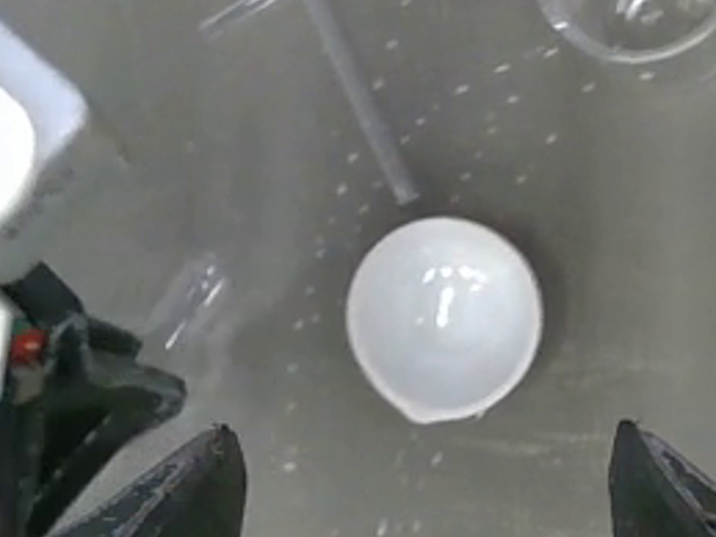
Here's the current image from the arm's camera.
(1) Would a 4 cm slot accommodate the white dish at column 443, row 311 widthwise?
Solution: No
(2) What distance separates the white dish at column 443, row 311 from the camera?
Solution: 0.363 m from the camera.
